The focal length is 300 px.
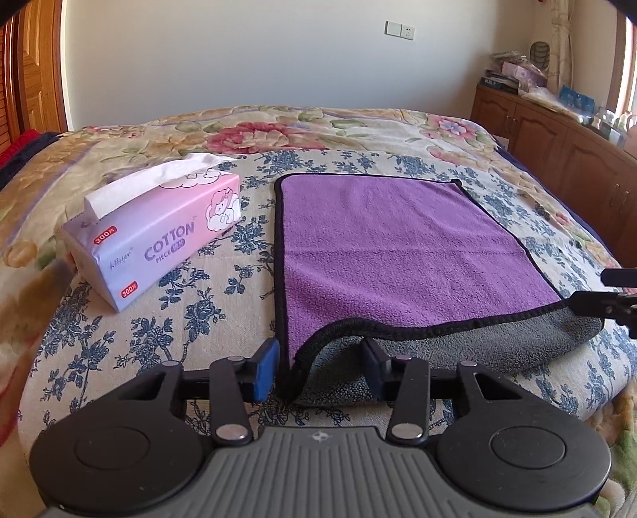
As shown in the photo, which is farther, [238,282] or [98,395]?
[238,282]

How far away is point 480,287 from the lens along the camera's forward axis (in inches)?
9.23

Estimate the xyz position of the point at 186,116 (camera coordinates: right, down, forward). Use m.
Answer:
(-0.393, -0.464, 0.706)

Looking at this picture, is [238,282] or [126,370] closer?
[126,370]

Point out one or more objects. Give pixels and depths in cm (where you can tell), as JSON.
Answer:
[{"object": "floral bedspread", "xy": [160, 319], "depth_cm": 18.5}, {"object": "wooden cabinet", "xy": [558, 131]}, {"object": "pink tissue pack", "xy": [160, 236], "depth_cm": 19.5}, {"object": "purple towel", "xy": [399, 247], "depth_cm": 26.7}, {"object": "grey strip", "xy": [458, 346], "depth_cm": 17.1}]

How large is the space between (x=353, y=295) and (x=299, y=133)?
534 millimetres

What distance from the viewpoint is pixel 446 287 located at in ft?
0.757

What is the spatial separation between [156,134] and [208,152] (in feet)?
0.755

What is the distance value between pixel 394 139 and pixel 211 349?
0.658m

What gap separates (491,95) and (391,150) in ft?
4.412

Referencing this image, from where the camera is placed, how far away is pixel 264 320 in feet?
0.642

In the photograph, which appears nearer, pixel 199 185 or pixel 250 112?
pixel 199 185

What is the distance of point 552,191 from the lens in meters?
1.016

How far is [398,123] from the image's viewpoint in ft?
2.427

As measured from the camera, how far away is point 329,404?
5.48 inches

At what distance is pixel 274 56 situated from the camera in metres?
1.173

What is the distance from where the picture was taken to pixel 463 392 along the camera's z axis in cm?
7.8

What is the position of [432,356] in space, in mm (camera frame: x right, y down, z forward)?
(65, 47, 161)
